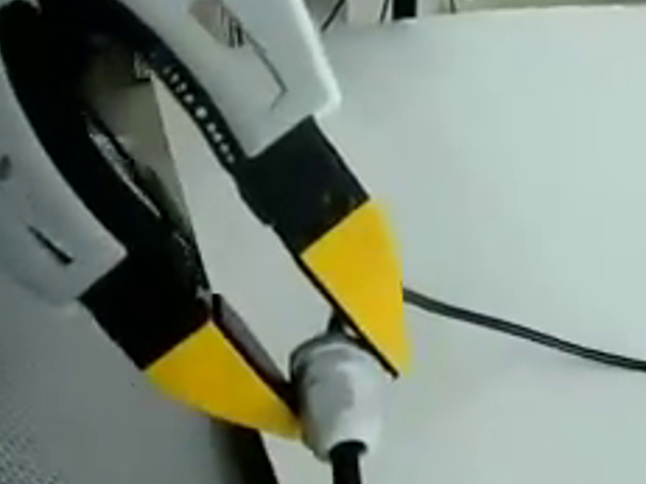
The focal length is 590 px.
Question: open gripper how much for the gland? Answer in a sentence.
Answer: To grasp the gland, the gripper must open about 2.3 cm.

